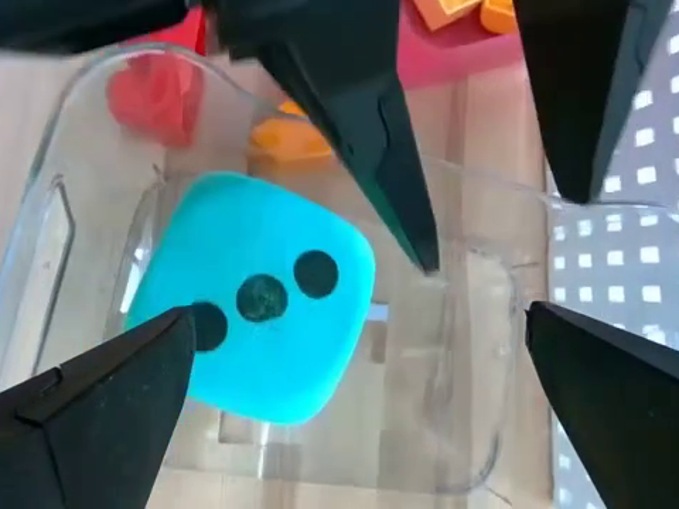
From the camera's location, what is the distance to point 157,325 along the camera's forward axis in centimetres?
9.2

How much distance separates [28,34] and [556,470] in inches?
12.80

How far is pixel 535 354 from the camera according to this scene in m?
0.106

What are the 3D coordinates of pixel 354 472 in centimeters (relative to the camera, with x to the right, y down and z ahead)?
(0.8, 11.9, 25.0)

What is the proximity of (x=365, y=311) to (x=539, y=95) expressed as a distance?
93 millimetres

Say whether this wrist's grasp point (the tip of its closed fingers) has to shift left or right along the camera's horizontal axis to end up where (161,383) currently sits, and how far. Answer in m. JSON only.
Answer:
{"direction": "left", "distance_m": 0.042}

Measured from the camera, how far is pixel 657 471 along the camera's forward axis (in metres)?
0.073

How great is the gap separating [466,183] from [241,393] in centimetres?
19.7

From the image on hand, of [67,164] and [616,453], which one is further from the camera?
[67,164]

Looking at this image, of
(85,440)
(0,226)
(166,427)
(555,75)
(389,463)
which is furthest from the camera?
(389,463)

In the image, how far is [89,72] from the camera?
0.228 metres

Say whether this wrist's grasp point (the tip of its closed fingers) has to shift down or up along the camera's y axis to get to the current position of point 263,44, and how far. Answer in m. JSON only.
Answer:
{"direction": "up", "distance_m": 0.056}

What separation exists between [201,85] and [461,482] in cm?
26.7

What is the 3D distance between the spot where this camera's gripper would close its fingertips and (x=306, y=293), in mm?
59

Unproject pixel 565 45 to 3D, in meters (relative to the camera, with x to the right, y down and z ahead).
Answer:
(0.058, -0.054, 0.120)

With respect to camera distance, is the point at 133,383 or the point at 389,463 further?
the point at 389,463

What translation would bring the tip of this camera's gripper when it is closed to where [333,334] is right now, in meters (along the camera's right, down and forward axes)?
(-0.010, 0.011, 0.058)

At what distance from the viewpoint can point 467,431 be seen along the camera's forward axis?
0.273 m

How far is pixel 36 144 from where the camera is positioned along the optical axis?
0.217m

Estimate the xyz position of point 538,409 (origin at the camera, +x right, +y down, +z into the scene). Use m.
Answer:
(0.123, 0.096, 0.289)

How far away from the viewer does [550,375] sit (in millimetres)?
99

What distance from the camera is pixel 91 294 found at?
0.219 meters

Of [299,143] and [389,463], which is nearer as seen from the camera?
[299,143]

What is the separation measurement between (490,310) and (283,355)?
6.60 inches

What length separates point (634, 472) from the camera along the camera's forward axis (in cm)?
7.8

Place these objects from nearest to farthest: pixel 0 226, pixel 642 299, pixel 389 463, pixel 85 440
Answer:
pixel 85 440, pixel 0 226, pixel 642 299, pixel 389 463
